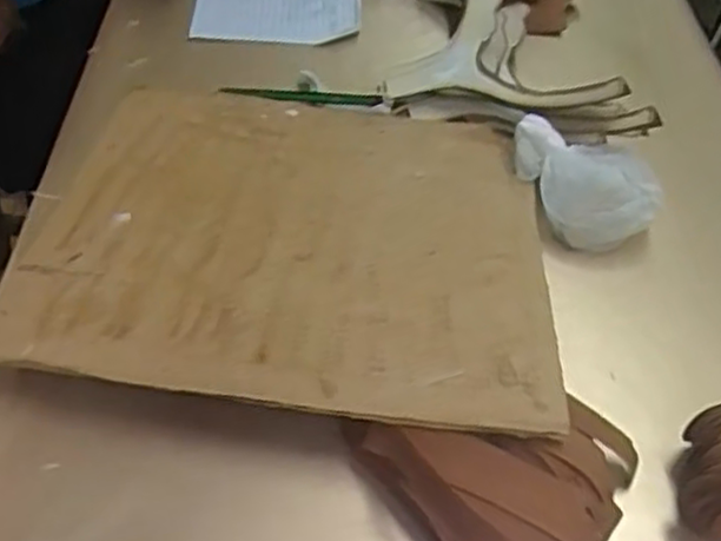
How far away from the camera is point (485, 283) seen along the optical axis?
48.2cm

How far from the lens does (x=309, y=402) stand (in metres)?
0.413

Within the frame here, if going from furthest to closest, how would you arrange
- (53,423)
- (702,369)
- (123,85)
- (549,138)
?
(123,85) > (549,138) > (702,369) > (53,423)

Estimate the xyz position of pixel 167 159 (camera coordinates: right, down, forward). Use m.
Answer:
(-0.127, -0.073, 0.549)

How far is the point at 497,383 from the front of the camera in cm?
42.2

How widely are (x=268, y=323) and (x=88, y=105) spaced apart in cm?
26.4

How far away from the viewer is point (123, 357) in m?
0.423

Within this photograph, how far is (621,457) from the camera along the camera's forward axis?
43.2cm

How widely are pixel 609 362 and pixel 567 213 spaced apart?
10.4 centimetres

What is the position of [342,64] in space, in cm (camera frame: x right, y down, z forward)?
(-1.5, -16.2, 65.8)

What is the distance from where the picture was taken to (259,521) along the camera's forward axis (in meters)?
0.398

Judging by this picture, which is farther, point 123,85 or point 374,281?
point 123,85

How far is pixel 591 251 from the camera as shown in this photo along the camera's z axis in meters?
0.534

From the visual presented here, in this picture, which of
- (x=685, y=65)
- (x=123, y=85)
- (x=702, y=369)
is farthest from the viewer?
(x=685, y=65)

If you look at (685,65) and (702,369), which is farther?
(685,65)

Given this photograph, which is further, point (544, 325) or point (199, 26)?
point (199, 26)

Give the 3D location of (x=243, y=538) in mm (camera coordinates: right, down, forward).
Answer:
(-56, 128, 393)

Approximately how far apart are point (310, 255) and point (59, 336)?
0.148 metres

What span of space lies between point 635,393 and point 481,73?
10.62 inches

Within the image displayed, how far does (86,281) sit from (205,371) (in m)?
0.102

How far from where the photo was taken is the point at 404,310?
1.539 ft

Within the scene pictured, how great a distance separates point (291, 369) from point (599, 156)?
0.258 m

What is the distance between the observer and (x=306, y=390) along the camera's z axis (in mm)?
419
